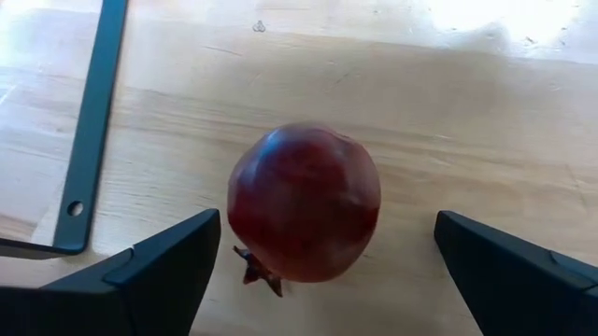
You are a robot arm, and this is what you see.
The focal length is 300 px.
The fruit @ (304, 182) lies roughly 4cm from the fingertips.
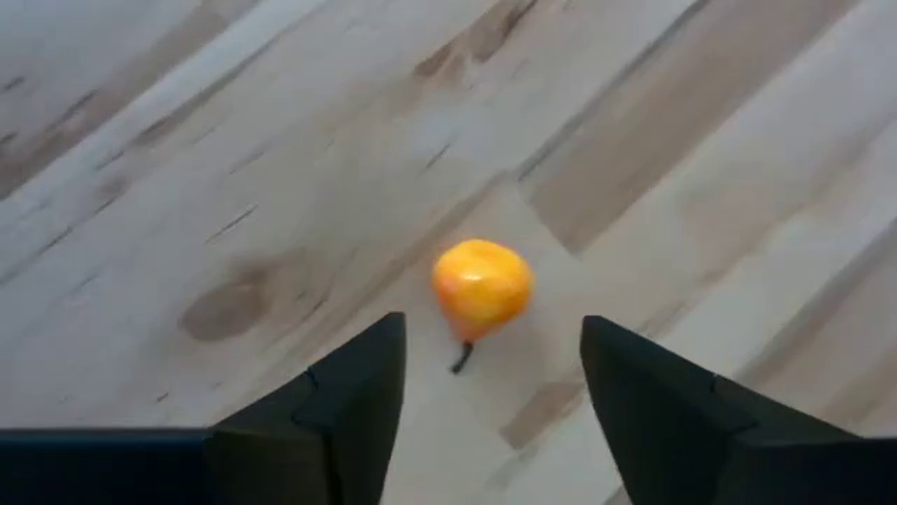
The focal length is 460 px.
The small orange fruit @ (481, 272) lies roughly 3cm from the fingertips.
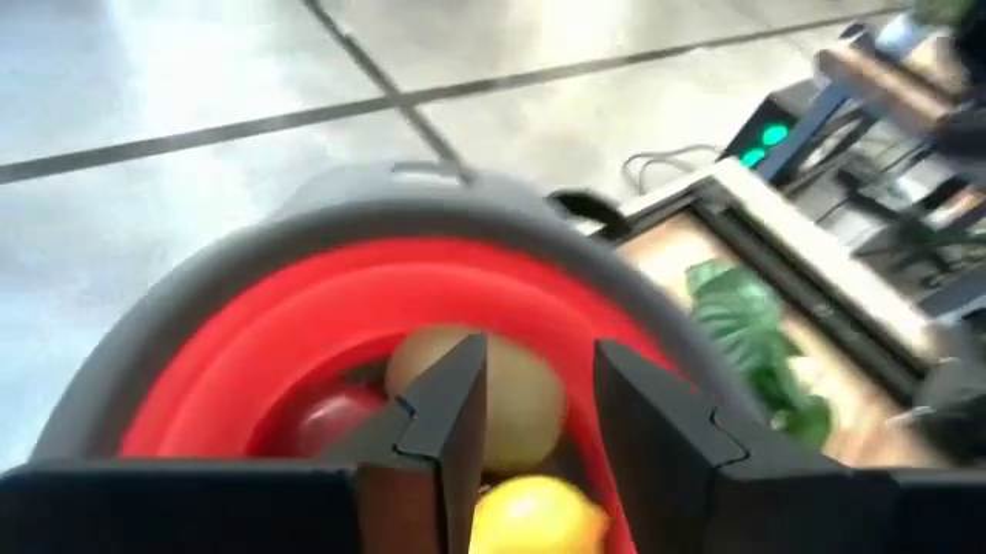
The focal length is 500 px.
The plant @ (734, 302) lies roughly 25cm from the fingertips.
